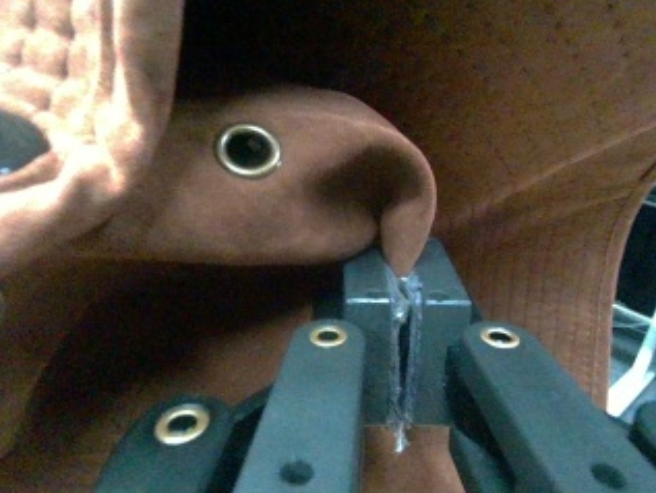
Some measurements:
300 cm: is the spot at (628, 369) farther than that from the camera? no
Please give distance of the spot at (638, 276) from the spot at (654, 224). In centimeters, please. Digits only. 22.6
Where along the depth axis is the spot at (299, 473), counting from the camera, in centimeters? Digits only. 5.3
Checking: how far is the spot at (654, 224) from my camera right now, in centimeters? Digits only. 176.4
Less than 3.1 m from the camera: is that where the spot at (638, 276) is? yes
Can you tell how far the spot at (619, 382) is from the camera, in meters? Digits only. 1.466
